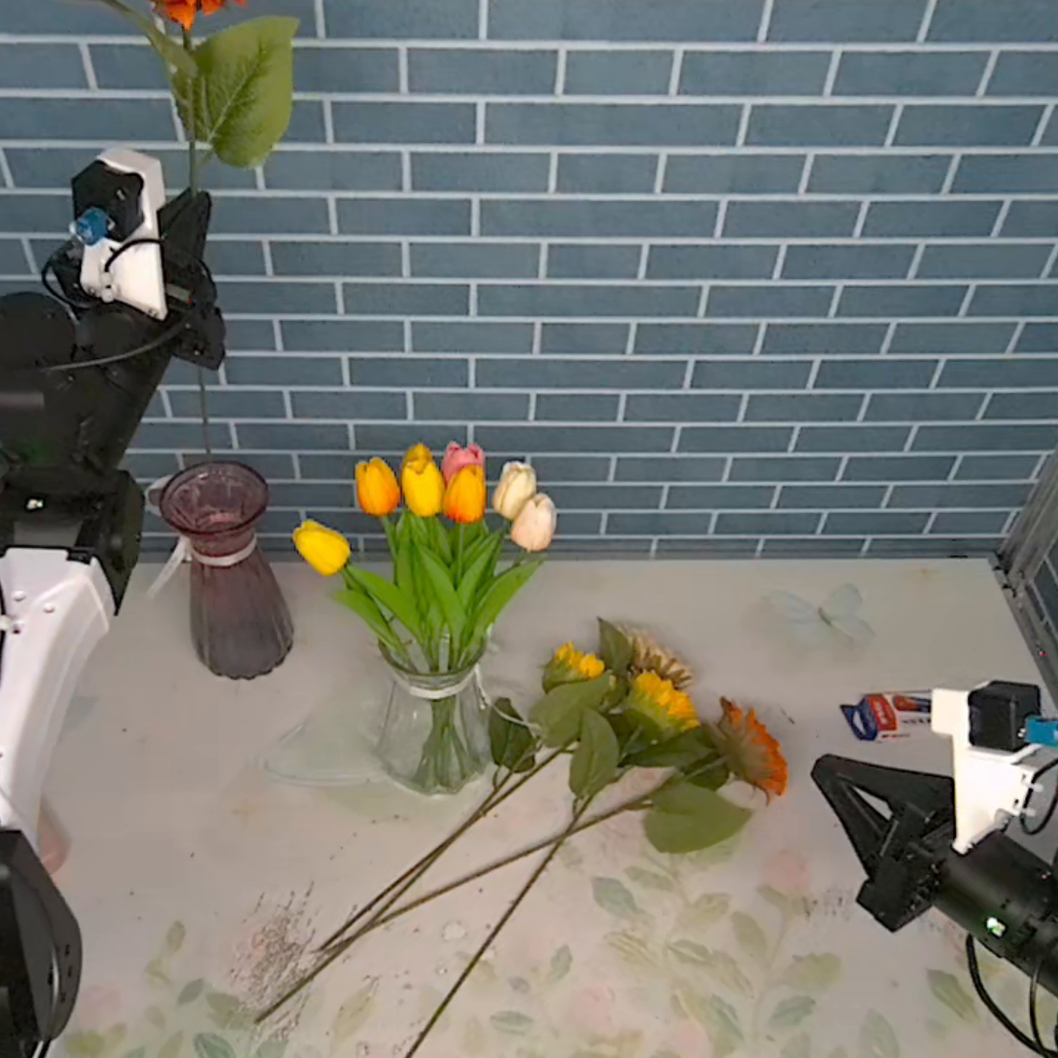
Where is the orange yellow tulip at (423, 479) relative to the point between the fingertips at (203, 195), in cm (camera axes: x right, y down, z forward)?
14.0, 16.3, 14.4
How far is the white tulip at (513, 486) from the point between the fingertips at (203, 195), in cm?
31.0
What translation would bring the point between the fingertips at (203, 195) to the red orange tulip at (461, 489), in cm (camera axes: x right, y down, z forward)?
17.0, 17.4, 12.9
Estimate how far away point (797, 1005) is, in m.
0.911
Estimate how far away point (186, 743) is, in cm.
109.0
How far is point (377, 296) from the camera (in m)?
1.016
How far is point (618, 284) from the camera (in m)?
1.000
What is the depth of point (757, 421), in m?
1.129
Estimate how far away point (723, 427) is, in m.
1.133
